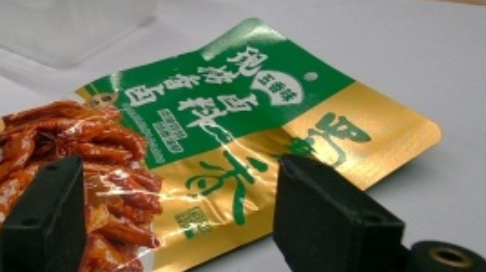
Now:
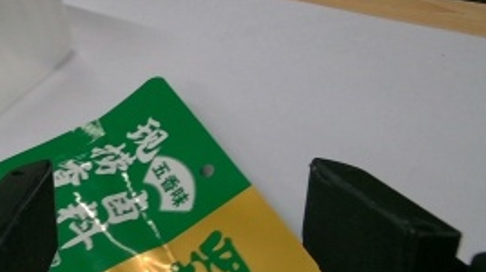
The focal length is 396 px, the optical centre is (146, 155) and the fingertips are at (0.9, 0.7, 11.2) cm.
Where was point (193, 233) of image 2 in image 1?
[307, 116]
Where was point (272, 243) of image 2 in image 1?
[386, 115]
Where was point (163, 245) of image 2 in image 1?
[280, 126]
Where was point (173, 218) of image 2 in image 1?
[285, 109]
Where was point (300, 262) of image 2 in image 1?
[414, 125]
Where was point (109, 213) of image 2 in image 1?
[226, 105]
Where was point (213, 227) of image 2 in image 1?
[325, 111]
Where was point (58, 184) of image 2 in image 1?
[173, 87]
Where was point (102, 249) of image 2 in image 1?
[225, 127]
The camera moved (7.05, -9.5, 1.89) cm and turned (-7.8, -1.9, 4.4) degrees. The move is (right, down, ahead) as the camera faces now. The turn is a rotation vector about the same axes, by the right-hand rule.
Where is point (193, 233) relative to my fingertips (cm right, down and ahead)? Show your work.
Same point in image 1: (307, 116)
Lens distortion: small
Without the rotation = (307, 116) rotated by (7.8, 1.9, -4.4) degrees = (321, 46)
Disparity in y = 46 − 233 = -187 px
Pixels from centre = 46 − 155 = -109 px
Depth = (focal length × move down − pixels from centre × move ahead) / disparity = (396 × (-9.5) − (-109) × 1.89) / (-187) = (-3762 − (-206.01)) / (-187) = -3555.99 / (-187) = 19.0 cm
Right of the camera = (x − centre x) × depth / focal length = (193 − 146) × 19.0 / 396 = 2.3 cm
Down from the camera = (y − centre y) × depth / focal length = (233 − 155) × 19.0 / 396 = 3.7 cm
Offset = (right, down, depth) − fingertips = (2.3, 3.7, 19.0) − (0.9, 0.7, 11.2) = (1.4, 3.0, 7.8) cm
Between the fingers? no
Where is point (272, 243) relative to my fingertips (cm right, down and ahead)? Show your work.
Same point in image 1: (386, 115)
Lens distortion: small
Without the rotation = (386, 115) rotated by (7.8, 1.9, -4.4) degrees = (405, 38)
Disparity in y = 38 − 243 = -205 px
Pixels from centre = 38 − 155 = -117 px
Depth = (focal length × move down − pixels from centre × move ahead) / disparity = (396 × (-9.5) − (-117) × 1.89) / (-205) = (-3762 − (-221.13)) / (-205) = -3540.87 / (-205) = 17.3 cm
Right of the camera = (x − centre x) × depth / focal length = (272 − 146) × 17.3 / 396 = 5.5 cm
Down from the camera = (y − centre y) × depth / focal length = (243 − 155) × 17.3 / 396 = 3.8 cm
Offset = (right, down, depth) − fingertips = (5.5, 3.8, 17.3) − (0.9, 0.7, 11.2) = (4.6, 3.1, 6.1) cm
Between the fingers? no
